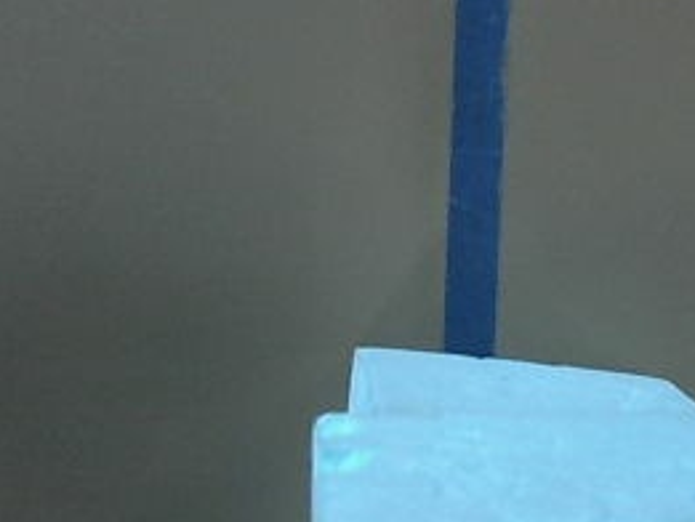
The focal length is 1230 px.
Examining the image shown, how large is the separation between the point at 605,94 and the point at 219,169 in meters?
0.073

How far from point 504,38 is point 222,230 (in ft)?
0.208

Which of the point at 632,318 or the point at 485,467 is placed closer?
the point at 485,467

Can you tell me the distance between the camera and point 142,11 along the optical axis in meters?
0.228

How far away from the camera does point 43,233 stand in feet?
0.763

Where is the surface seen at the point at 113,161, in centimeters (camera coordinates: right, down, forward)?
(-4.2, -1.8, 23.1)

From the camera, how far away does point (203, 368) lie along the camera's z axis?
0.772 ft

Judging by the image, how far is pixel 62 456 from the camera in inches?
9.33

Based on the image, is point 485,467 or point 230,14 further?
point 230,14

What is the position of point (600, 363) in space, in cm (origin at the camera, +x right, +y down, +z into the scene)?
(4.9, 2.0, 23.5)

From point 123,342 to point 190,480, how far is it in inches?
1.15

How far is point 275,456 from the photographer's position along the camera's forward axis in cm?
23.7

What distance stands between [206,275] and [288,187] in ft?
0.074

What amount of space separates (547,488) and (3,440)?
0.429 feet

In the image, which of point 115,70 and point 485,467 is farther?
point 115,70

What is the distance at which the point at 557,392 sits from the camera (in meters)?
0.220

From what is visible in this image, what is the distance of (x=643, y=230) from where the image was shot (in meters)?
0.232

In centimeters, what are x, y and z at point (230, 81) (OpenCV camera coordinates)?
(-2.1, -3.3, 23.0)

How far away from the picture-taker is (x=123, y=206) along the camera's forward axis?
23.2cm

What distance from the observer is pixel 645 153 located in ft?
0.757

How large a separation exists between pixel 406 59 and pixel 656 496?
116 millimetres
